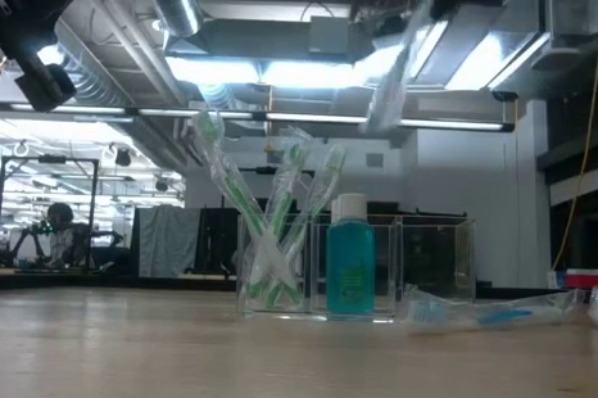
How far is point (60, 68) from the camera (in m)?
0.405
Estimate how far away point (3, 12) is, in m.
0.350
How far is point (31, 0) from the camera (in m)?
0.406
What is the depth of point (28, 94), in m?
0.363
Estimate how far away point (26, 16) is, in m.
0.335
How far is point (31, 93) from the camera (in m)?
0.363
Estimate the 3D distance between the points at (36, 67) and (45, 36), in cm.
2.8
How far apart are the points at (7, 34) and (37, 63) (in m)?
0.033
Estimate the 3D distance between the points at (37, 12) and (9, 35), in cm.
3.3
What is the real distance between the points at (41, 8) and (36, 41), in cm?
3.3
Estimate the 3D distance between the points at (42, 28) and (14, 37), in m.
0.039
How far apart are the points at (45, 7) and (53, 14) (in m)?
0.029
